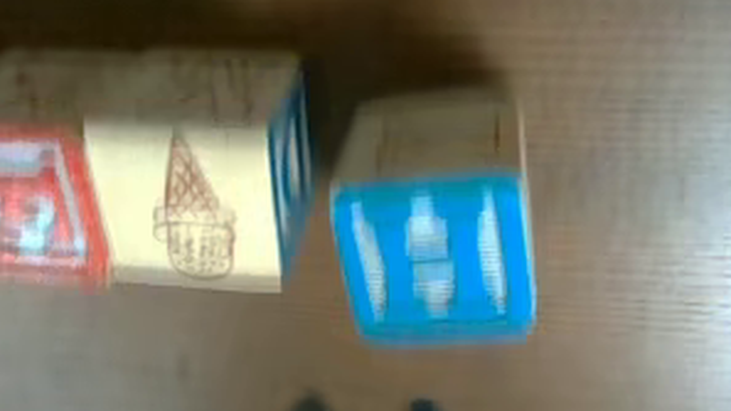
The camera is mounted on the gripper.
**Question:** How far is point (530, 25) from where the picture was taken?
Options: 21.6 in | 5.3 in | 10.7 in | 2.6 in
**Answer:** 5.3 in

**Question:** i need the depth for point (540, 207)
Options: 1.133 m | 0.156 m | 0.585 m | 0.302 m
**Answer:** 0.156 m

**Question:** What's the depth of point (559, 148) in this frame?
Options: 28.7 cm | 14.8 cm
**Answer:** 14.8 cm

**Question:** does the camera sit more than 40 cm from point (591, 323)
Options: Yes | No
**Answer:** No

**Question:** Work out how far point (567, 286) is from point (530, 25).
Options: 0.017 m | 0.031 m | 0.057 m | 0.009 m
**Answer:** 0.057 m

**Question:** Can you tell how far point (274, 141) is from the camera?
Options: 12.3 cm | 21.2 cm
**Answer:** 12.3 cm

